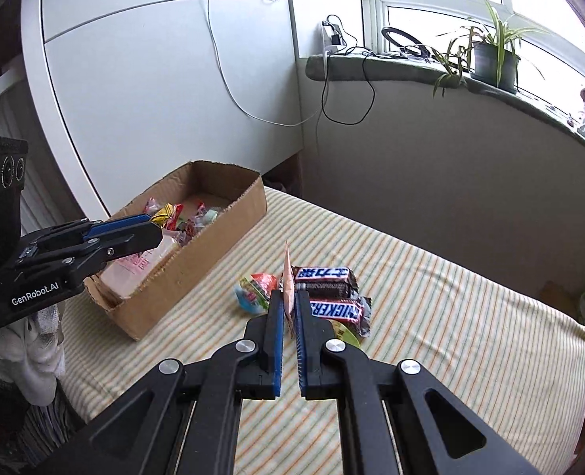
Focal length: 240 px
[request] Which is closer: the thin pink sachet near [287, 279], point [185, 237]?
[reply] Of point [185, 237] and the thin pink sachet near [287, 279], the one nearer the lens is the thin pink sachet near [287, 279].
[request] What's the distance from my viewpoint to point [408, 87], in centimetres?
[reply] Point [408, 87] has a depth from the camera of 46.2 centimetres.
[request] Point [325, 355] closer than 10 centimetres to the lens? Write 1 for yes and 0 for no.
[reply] 1
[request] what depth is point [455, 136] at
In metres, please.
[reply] Point [455, 136] has a depth from the camera of 0.457 metres.
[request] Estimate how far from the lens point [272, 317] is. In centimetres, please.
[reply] The camera is separated from point [272, 317] by 9.6 centimetres.
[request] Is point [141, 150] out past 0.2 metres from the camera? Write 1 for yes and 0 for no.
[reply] 1
